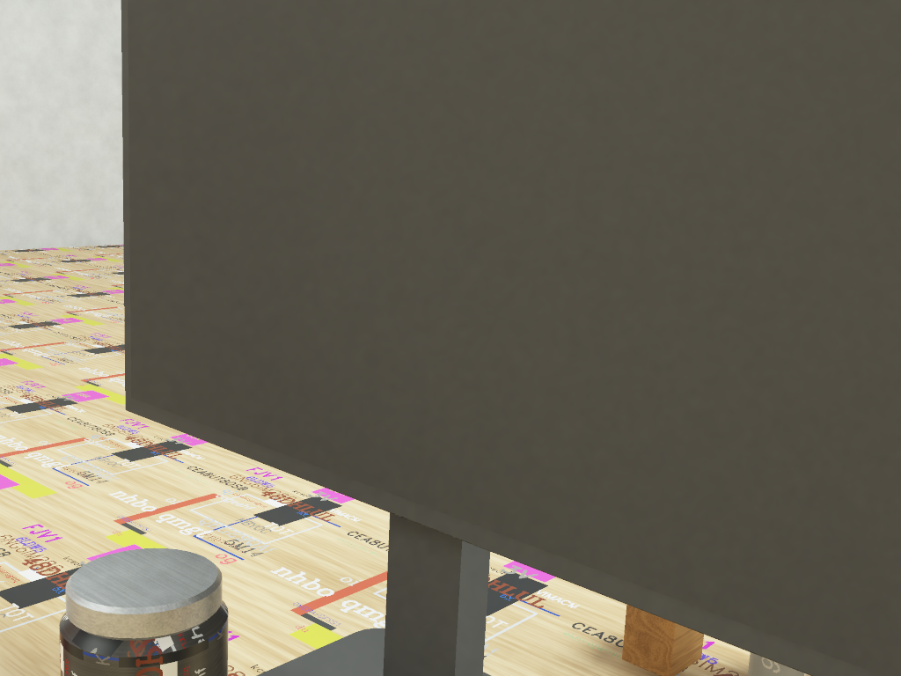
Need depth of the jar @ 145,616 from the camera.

Roughly 436 millimetres.

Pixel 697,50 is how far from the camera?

I'd say 420 millimetres.

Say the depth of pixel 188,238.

Maybe 672 millimetres.

